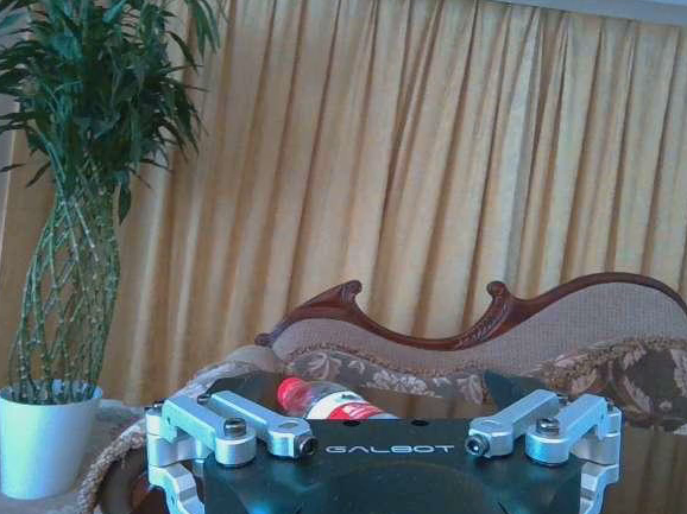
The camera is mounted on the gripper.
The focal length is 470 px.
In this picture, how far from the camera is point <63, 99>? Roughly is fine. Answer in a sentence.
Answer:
Relative to the camera, point <63, 99> sits at a depth of 1.6 m.
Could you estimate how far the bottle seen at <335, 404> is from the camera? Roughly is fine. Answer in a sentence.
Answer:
The bottle seen at <335, 404> appears at a camera distance of 0.4 m.
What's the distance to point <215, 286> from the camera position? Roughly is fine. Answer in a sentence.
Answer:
The camera is separated from point <215, 286> by 2.4 m.
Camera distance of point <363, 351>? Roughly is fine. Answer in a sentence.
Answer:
Point <363, 351> sits 1.6 m from the camera.
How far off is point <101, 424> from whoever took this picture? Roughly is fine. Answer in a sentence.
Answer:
Point <101, 424> is at a depth of 2.2 m.
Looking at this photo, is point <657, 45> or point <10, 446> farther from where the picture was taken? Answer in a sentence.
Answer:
Of point <657, 45> and point <10, 446>, the more remote from the camera is point <657, 45>.
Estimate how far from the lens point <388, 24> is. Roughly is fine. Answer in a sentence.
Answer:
The depth of point <388, 24> is 2.3 m.
